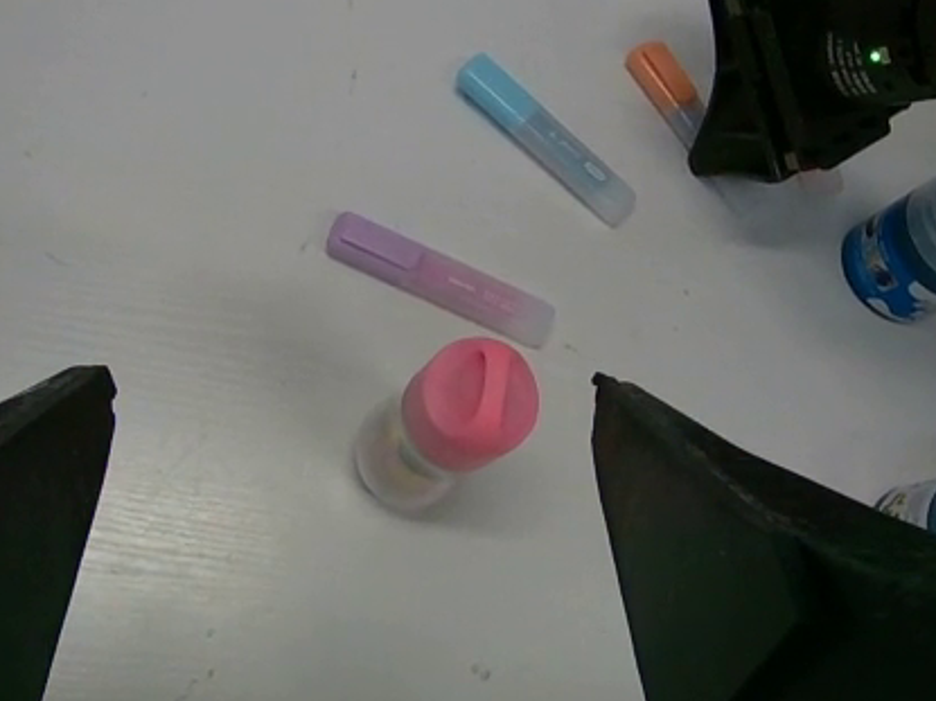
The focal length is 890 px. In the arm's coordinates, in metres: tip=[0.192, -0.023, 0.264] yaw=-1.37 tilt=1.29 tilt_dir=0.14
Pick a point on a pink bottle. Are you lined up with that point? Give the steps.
Pink bottle: at (465, 411)
Going straight down, the gripper lands at: (243, 558)
Gap right in the image ≈ 0.061 m
Gap up in the image ≈ 0.035 m
Image right, in the arm's axes = (cos(yaw), sin(yaw)) = (cos(-1.37), sin(-1.37)) = (0.199, -0.980)
Image up, in the arm's axes = (-sin(yaw), cos(yaw)) = (0.980, 0.199)
Move = gap right × image right + gap up × image up = 0.061 × (0.199, -0.980) + 0.035 × (0.980, 0.199) = (0.046, -0.053) m
Target = tip + move = (0.192, -0.023) + (0.046, -0.053) = (0.238, -0.076) m
Distance to move = √(0.046² + (-0.053)²) = 0.070 m
Lined up (within 0.02 m)? 0.070 ≥ 0.02, so no
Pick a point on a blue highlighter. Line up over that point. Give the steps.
Blue highlighter: at (486, 84)
Going straight down, the gripper lands at: (243, 558)
Gap right in the image ≈ 0.111 m
Gap up in the image ≈ 0.246 m
Image right, in the arm's axes = (cos(yaw), sin(yaw)) = (cos(-1.37), sin(-1.37)) = (0.199, -0.980)
Image up, in the arm's axes = (-sin(yaw), cos(yaw)) = (0.980, 0.199)
Move = gap right × image right + gap up × image up = 0.111 × (0.199, -0.980) + 0.246 × (0.980, 0.199) = (0.263, -0.060) m
Target = tip + move = (0.192, -0.023) + (0.263, -0.060) = (0.455, -0.083) m
Distance to move = √(0.263² + (-0.060)²) = 0.270 m
Already lined up (within 0.02 m)? 0.270 ≥ 0.02, so no
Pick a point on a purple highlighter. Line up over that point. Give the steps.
Purple highlighter: at (361, 242)
Going straight down, the gripper lands at: (243, 558)
Gap right in the image ≈ 0.046 m
Gap up in the image ≈ 0.147 m
Image right, in the arm's axes = (cos(yaw), sin(yaw)) = (cos(-1.37), sin(-1.37)) = (0.199, -0.980)
Image up, in the arm's axes = (-sin(yaw), cos(yaw)) = (0.980, 0.199)
Move = gap right × image right + gap up × image up = 0.046 × (0.199, -0.980) + 0.147 × (0.980, 0.199) = (0.153, -0.016) m
Target = tip + move = (0.192, -0.023) + (0.153, -0.016) = (0.345, -0.039) m
Distance to move = √(0.153² + (-0.016)²) = 0.154 m
Already lined up (within 0.02 m)? 0.154 ≥ 0.02, so no
